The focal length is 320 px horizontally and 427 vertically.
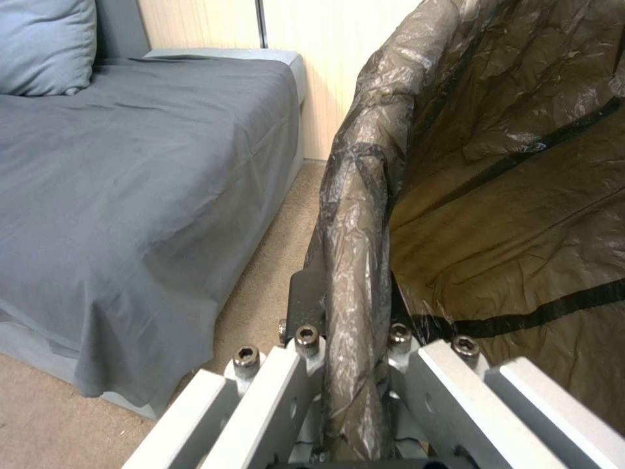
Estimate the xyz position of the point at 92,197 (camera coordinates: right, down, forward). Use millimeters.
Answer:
(-320, -44, 461)

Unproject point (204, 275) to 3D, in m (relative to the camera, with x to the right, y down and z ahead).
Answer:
(-0.175, 0.046, 0.519)

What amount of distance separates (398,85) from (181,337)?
41.2 centimetres

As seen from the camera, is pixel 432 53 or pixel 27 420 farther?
pixel 27 420

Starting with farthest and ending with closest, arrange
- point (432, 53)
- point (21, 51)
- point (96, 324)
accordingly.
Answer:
point (21, 51) > point (96, 324) > point (432, 53)

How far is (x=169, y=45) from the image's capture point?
108.5 centimetres

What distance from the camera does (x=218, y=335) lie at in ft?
2.236

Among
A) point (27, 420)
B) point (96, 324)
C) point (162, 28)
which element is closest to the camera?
point (96, 324)

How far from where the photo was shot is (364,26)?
87.7 cm

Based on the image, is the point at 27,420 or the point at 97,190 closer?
the point at 97,190

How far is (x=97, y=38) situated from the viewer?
956mm

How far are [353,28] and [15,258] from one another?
2.725 feet

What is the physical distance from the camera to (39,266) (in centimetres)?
37.8

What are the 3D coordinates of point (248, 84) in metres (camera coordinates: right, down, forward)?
(-0.149, -0.269, 0.746)

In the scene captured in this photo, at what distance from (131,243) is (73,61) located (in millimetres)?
671

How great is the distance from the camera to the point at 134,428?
1.825 ft

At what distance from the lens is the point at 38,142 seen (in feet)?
1.962

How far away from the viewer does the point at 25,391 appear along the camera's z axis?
1.981 ft

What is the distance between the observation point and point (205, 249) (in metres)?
0.518

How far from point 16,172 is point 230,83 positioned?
1.385ft

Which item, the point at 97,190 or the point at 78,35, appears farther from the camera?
the point at 78,35

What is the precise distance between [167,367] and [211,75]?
574 millimetres

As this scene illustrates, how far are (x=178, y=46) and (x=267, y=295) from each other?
762mm
